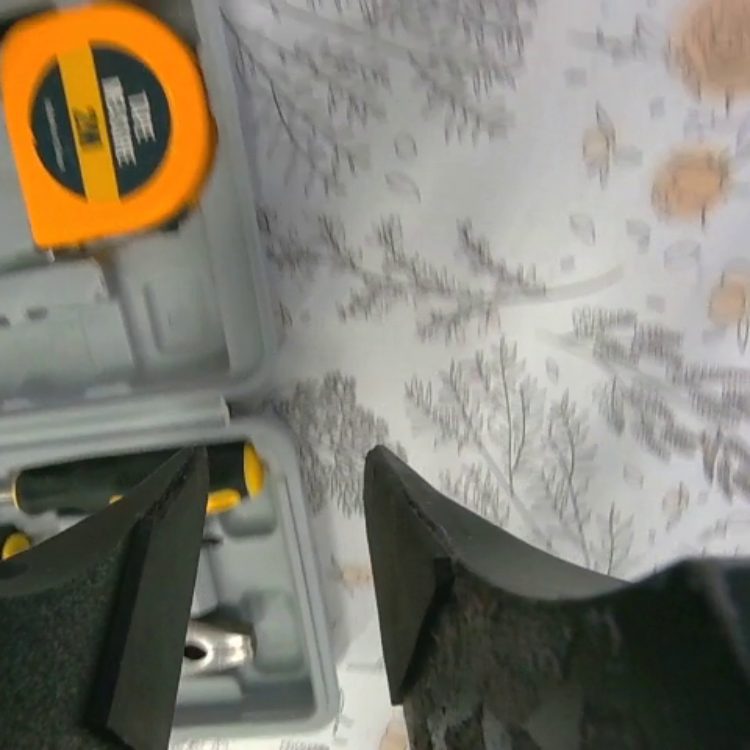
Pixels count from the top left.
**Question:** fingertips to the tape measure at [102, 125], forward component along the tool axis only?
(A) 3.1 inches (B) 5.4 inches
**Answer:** A

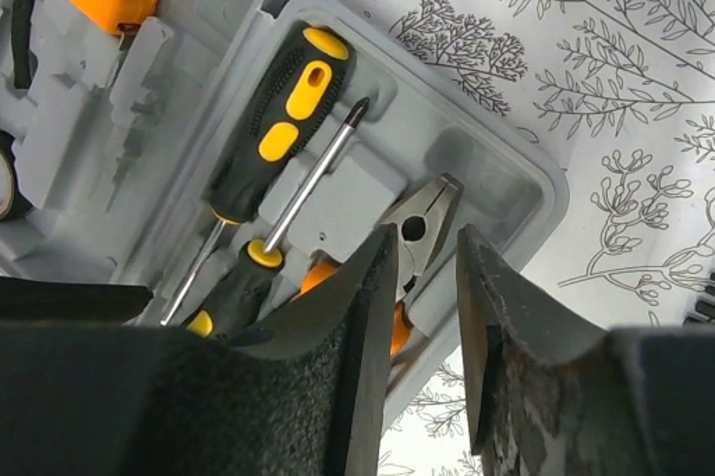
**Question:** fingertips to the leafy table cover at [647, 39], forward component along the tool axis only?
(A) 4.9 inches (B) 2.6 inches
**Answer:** B

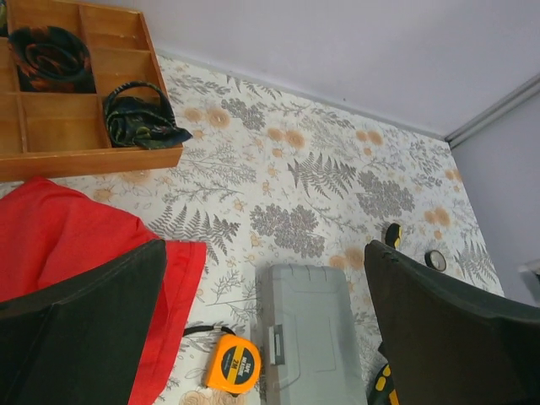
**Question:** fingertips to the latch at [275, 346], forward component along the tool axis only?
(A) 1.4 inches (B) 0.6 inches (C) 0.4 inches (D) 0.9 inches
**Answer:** A

